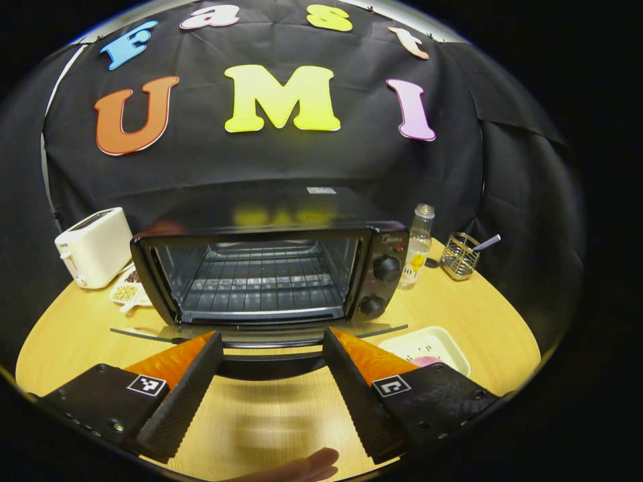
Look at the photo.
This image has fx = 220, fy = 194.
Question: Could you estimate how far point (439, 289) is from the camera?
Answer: 40.0 cm

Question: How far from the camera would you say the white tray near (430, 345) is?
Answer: 26.7 cm

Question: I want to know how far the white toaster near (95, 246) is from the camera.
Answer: 25.5 cm

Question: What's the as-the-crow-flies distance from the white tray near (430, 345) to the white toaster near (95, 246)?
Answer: 66.5 cm

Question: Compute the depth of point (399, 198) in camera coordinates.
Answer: 69.3 cm

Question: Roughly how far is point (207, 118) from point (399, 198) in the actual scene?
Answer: 65.7 cm

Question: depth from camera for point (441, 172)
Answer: 68.1 cm

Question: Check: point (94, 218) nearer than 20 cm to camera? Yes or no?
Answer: No

